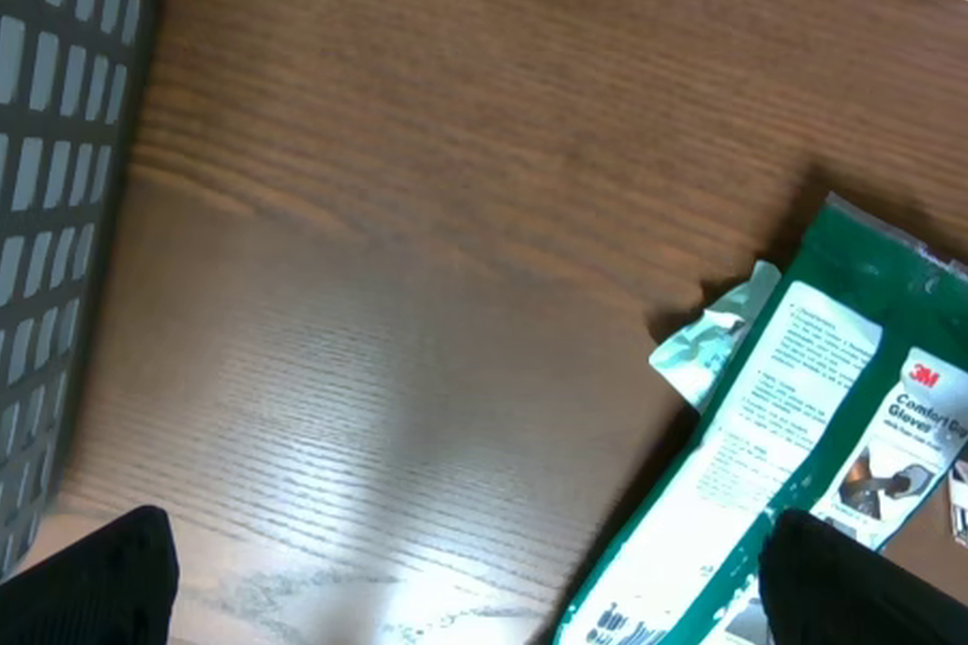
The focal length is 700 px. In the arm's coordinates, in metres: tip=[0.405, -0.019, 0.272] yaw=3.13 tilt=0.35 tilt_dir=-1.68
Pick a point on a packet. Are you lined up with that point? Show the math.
Packet: pixel (883, 361)
Going straight down, the gripper lands at: (441, 305)
Error right in the picture ≈ 0.217 m
Error up in the picture ≈ -0.020 m
Picture right, in the arm's axes = (cos(yaw), sin(yaw)) = (cos(3.13), sin(3.13)) = (-1.000, 0.012)
Picture up, in the arm's axes = (-sin(yaw), cos(yaw)) = (-0.012, -1.000)
Move = error right · picture right + error up · picture up = 0.217 · (-1.000, 0.012) + (-0.020) · (-0.012, -1.000) = (-0.217, 0.023) m
Goal = tip + move = (0.405, -0.019) + (-0.217, 0.023) = (0.188, 0.004) m
Length of the move = √((-0.217)² + 0.023²) = 0.218 m
Lined up (within 0.02 m)? 0.218 ≥ 0.02, so no
